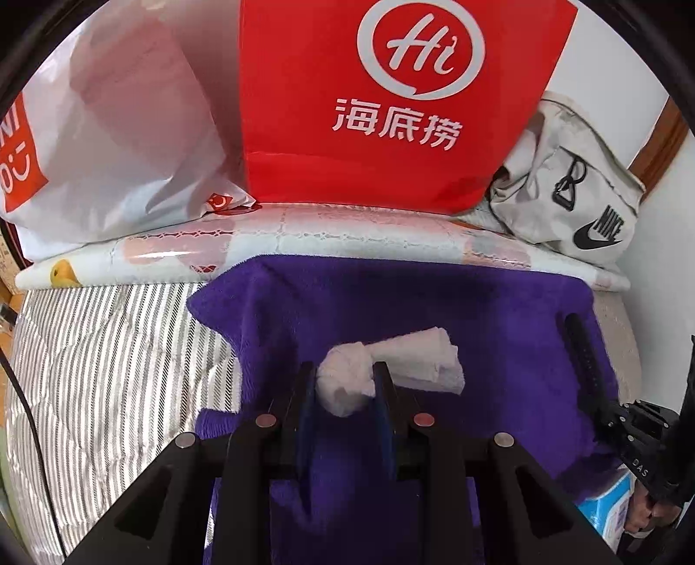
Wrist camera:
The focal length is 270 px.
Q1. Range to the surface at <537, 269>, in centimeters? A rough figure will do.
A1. About 20 cm from the camera.

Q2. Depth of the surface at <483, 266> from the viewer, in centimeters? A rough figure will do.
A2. Around 18 cm.

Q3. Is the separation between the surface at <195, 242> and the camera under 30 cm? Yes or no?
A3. yes

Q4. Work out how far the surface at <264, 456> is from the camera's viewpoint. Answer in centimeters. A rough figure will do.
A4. 6 cm or so.

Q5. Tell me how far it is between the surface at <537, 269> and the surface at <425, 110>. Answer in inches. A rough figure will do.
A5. 7 in or so.

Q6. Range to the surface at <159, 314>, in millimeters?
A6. Around 157 mm.

